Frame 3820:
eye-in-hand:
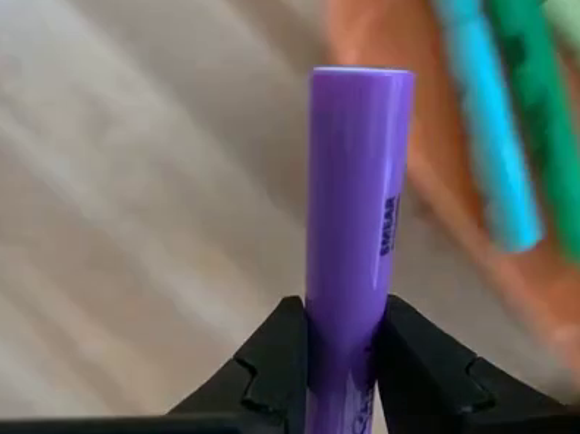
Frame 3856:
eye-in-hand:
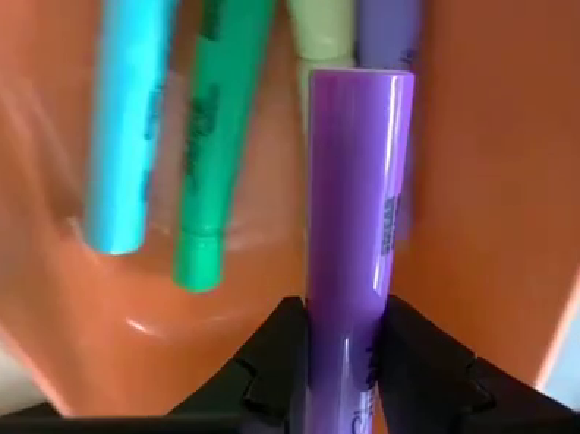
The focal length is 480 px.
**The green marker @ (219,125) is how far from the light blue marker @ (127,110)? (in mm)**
24 mm

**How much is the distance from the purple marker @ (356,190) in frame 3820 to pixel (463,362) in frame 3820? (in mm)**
32 mm

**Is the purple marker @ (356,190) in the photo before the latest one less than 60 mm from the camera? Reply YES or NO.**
NO

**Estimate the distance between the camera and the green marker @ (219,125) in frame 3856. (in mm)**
132 mm

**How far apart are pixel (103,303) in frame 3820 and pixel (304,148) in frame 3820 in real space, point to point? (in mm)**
106 mm

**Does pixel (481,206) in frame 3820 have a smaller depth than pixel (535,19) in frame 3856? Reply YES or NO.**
NO

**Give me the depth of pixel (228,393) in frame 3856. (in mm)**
63 mm

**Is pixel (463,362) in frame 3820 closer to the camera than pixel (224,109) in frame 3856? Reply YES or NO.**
YES

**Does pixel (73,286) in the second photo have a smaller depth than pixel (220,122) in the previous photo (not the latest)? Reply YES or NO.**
YES

